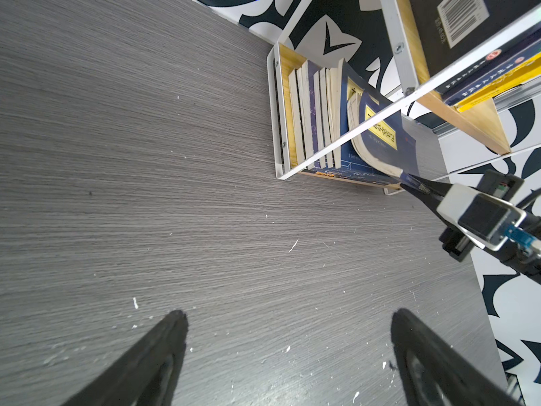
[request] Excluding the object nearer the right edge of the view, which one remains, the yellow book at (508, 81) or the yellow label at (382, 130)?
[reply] the yellow label
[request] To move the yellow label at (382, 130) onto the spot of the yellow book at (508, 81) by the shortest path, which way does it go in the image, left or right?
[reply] right
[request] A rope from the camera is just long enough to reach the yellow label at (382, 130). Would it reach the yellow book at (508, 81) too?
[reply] yes
